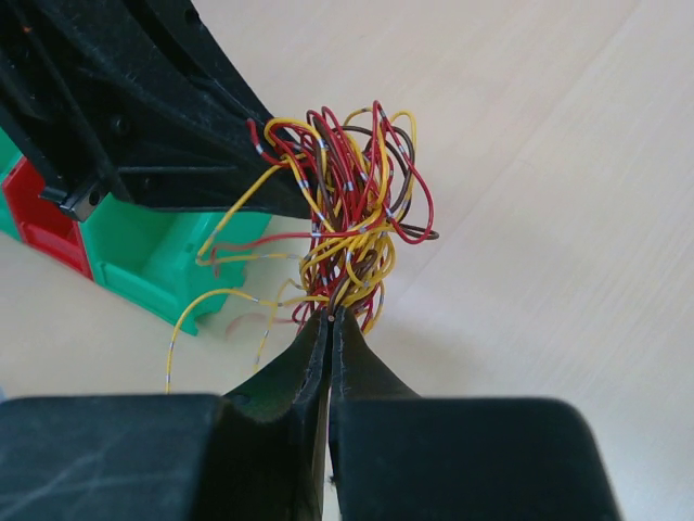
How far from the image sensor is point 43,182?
0.398 metres

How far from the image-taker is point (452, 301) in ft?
1.033

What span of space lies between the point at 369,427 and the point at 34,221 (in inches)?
18.50

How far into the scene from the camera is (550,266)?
305 mm

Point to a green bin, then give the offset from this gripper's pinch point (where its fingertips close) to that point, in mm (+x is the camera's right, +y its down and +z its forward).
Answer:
(163, 255), offset (-170, -27, 253)

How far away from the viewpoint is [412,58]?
42.0 cm

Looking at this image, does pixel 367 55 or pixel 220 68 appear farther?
pixel 367 55

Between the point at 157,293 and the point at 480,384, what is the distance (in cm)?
24.6

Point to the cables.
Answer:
[347,212]

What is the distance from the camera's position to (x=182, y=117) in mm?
140

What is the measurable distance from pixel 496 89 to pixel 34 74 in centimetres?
34.8

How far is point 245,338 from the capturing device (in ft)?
1.139

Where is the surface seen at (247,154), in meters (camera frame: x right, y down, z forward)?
(-0.037, -0.040, 0.156)

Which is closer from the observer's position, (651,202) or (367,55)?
(651,202)

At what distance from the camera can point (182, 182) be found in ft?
0.582

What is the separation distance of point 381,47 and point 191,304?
318 millimetres

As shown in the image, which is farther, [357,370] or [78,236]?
[78,236]

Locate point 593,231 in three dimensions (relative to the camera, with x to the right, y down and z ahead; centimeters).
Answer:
(17.6, -2.3, 30.6)

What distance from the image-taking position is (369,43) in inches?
17.53
